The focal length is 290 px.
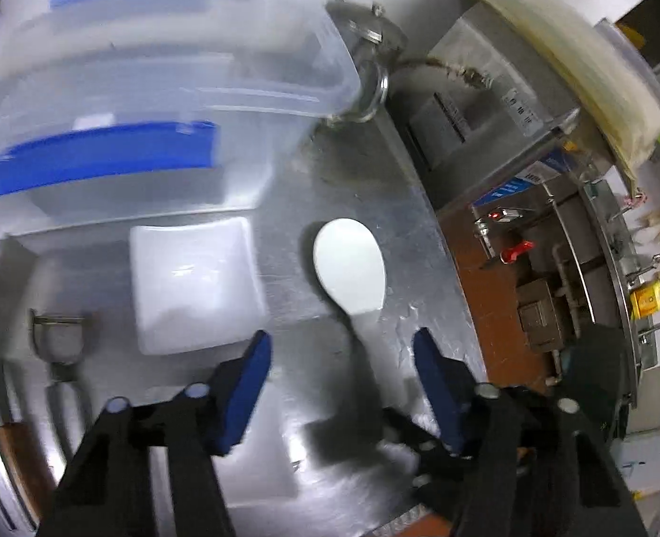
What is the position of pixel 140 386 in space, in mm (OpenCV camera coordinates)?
(-139, 86, 169)

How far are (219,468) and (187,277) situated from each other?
15.1 centimetres

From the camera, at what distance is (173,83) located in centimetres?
28.4

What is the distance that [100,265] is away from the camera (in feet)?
0.615

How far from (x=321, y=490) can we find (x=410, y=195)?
13.78 inches

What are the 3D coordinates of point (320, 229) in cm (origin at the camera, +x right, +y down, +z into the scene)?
(-1.0, -3.9, 28.9)

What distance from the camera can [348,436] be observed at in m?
0.215

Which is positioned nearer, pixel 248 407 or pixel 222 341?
pixel 248 407

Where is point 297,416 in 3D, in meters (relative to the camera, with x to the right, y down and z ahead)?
(-0.026, 0.115, 0.207)

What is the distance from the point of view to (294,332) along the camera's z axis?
236 millimetres

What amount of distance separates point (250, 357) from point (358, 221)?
0.782ft

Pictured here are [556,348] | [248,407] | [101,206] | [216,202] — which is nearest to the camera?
[248,407]

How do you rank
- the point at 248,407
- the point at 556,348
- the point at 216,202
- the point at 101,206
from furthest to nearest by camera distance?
1. the point at 556,348
2. the point at 216,202
3. the point at 101,206
4. the point at 248,407

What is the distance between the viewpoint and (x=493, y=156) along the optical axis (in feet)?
1.070

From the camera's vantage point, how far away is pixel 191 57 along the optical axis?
307 millimetres

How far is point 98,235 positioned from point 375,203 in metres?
0.295

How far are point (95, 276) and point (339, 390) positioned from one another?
0.226 meters

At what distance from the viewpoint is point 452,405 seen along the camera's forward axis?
0.237 ft

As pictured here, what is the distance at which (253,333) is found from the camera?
0.223 metres

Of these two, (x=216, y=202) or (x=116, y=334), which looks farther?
(x=216, y=202)

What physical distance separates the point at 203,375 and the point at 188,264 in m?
0.089

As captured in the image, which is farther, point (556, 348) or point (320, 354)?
point (556, 348)

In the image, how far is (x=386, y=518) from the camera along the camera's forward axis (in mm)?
192
